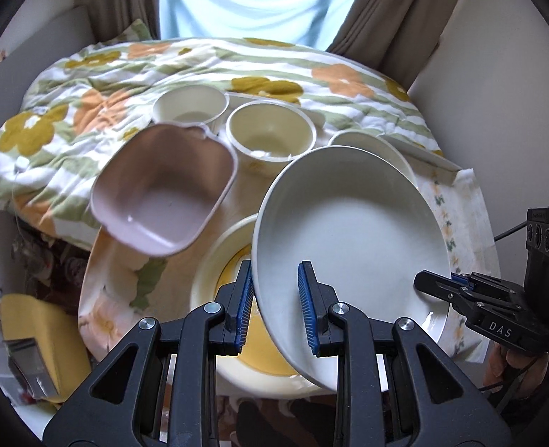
What's the distance to the spot at 259,351 from the camera position, in centimeters? Leave out the unit. 20.5
What's the distance to the spot at 203,169 from the camera position, in centimeters? Leave out the unit. 26.3
What's the distance to the spot at 184,173 from the camera position, in centimeters? Leave out the unit. 27.8
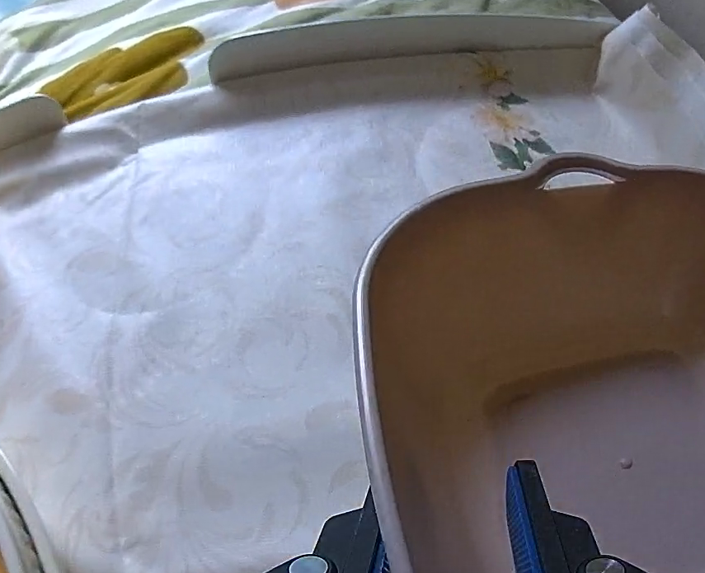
What's the distance to the spot at 50,432 from the camera position, in centimeters? Leave out the unit. 19.8
What's the distance to the spot at 139,133 from the camera position, in centimeters? Leave out the unit. 29.5
What's the distance to the spot at 471,311 from the camera position, in centimeters? Leave out the unit. 15.4
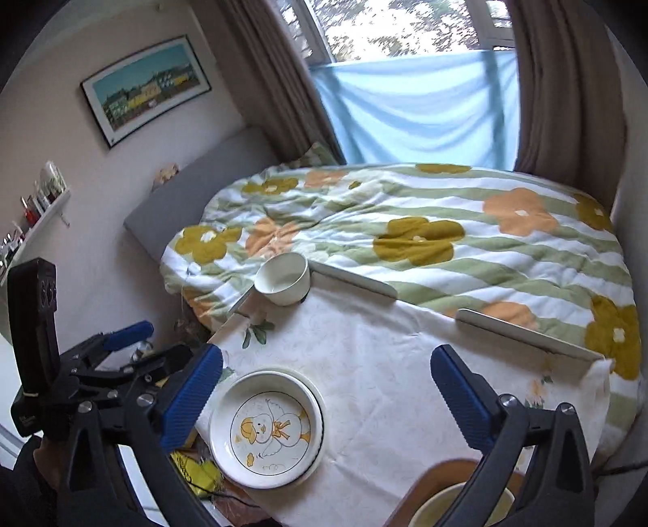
What's the distance to the spot at 146,127 from the camera position, in centimeters? Leave out the unit. 97.9
What's the distance to the spot at 203,194 from the camera position, in centimeters? Leave out the unit. 127.4
What's the distance to the spot at 307,432 from the camera position, in centimeters? Leave out the unit. 28.7
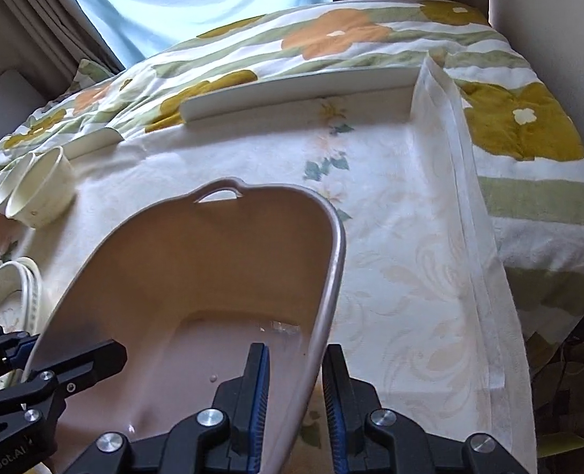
What's the distance to the spot at 261,66 from the camera position, in centimeters? Leave out the unit. 78.6
What's the distance to the spot at 275,324 from the camera position, in centimeters? Leave out the unit. 16.6
What's the distance to the spot at 315,5 from the camera position, in centimeters? Leave out the unit. 92.5
